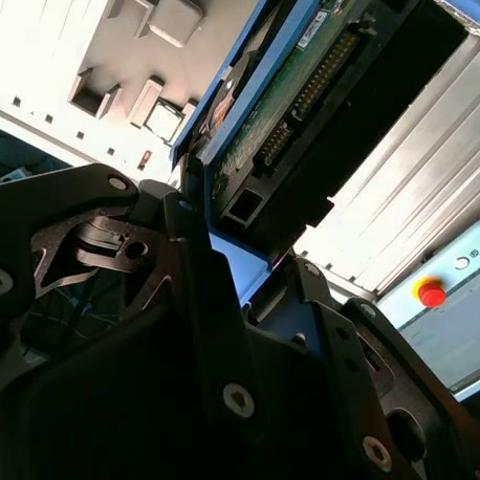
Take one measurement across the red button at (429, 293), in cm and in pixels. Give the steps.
Actual size ≈ 3.0 cm
Endpoints: (423, 284), (439, 305)
Size in the image = sqrt((439 - 423)^2 + (305 - 284)^2) = 26 px
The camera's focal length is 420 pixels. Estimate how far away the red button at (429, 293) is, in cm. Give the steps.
Depth = focal length * actual size / size in the image = 420 * 3.0 / 26 = 48.5 cm
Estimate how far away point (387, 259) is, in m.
0.542
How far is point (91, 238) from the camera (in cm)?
10.7
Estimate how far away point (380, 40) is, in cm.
10.2
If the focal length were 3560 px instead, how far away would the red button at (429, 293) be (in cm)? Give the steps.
Depth = focal length * actual size / size in the image = 3560 * 3.0 / 26 = 410.8 cm
